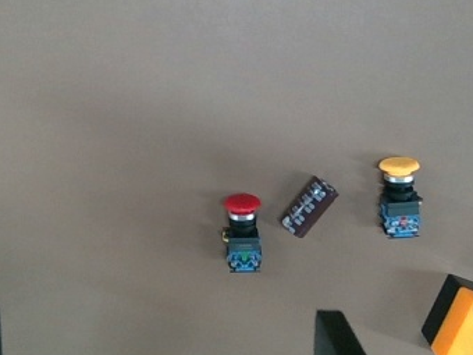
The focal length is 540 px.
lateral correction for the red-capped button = 57mm to the right
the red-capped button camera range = 553mm
